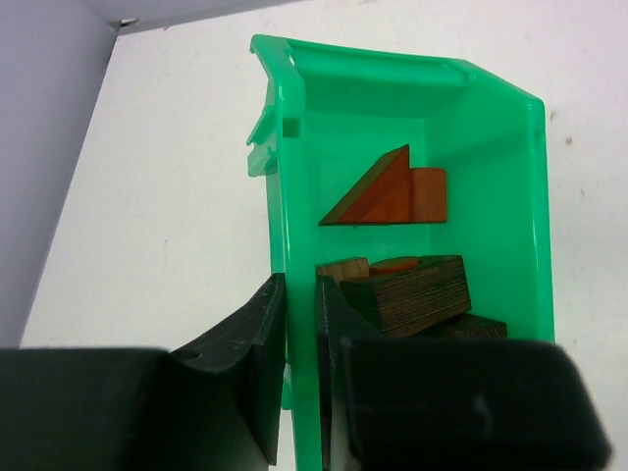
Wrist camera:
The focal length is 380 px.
Input: How much farther away does point [585, 284] sit than the reddish-orange wooden wedge @ [378, 197]?
A. 38 mm
B. 18 mm
C. 84 mm
D. 185 mm
Output: C
Input: Depth to the green plastic bin @ [491, 177], please.
A. 892 mm
B. 418 mm
C. 196 mm
Output: C
Input: distance from camera to the dark brown wooden block @ [417, 292]?
A. 197 mm
B. 337 mm
Output: A
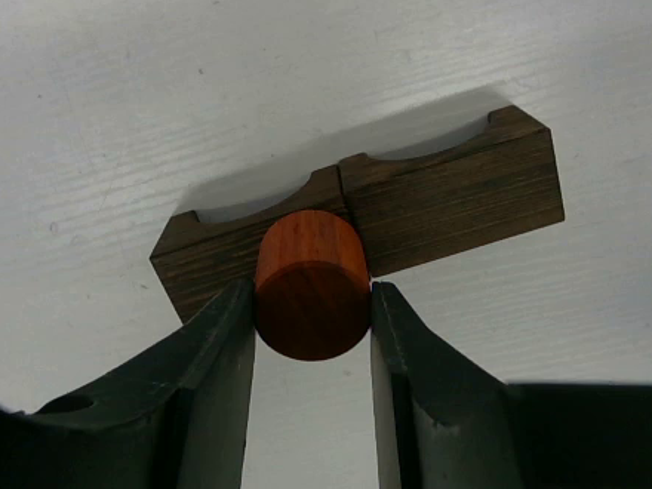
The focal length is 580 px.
Input: How much farther away does the white table @ [627, 45] sit than the reddish-orange cylinder @ [313, 283]?
A. 43 mm
B. 29 mm
Output: A
Input: Depth to the dark brown wooden block @ [449, 184], please.
A. 164 mm
B. 280 mm
Output: A
Input: distance from camera to point [602, 175]?
A. 837 mm
B. 202 mm
C. 411 mm
Output: B
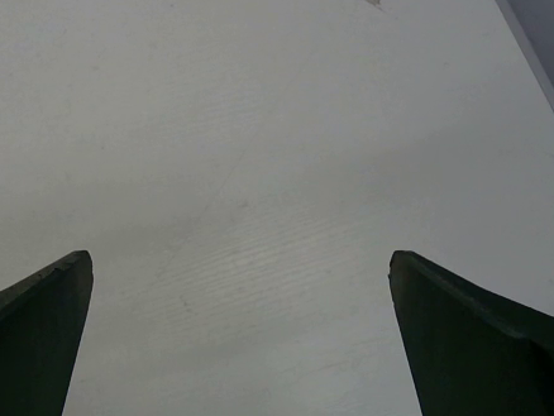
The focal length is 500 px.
Input: How much farther away does point [103, 119] sit than point [496, 378]?
A. 281 mm
B. 166 mm
Output: A
Input: Depth to point [463, 299], please.
A. 46 mm
B. 31 mm
C. 105 mm
D. 70 mm
Output: C
Input: distance from camera to point [371, 15]?
A. 699 mm
B. 133 mm
C. 402 mm
D. 232 mm
Output: C
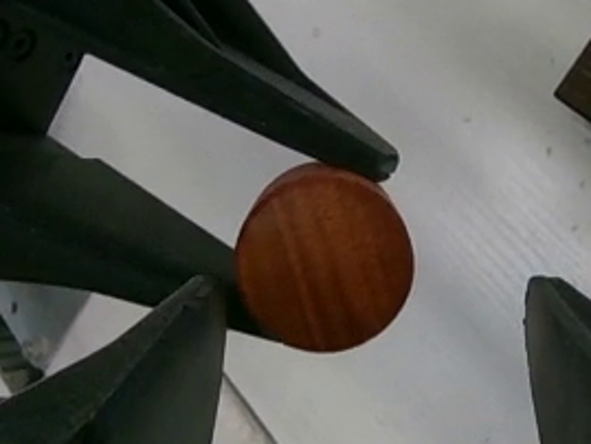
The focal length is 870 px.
Input: How much farther away does point [370, 29] sit than the red-orange cylinder @ [324, 258]?
A. 213 mm
B. 466 mm
C. 1020 mm
D. 98 mm
Output: A
Input: Depth to point [552, 394], please.
A. 124 mm
B. 227 mm
Output: A
Input: distance from camera to point [563, 168]?
A. 433 mm
B. 206 mm
C. 142 mm
D. 299 mm
Output: D
